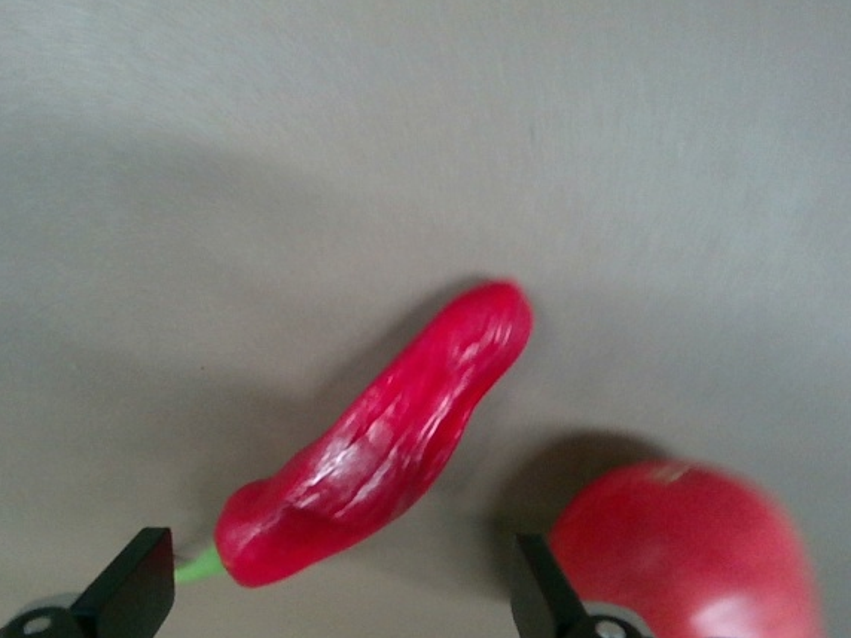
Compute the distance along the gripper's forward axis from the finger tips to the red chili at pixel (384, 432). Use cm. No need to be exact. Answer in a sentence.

Along the tool axis, the red chili at pixel (384, 432) sits beyond the tool tip by 2 cm.

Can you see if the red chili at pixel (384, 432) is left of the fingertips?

no

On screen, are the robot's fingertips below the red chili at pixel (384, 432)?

Yes.

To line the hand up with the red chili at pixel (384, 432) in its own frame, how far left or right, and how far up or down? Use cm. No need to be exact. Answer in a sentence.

In the tool frame, pointing the fingers straight at the red chili at pixel (384, 432) calls for a shift of 1 cm right and 3 cm up.

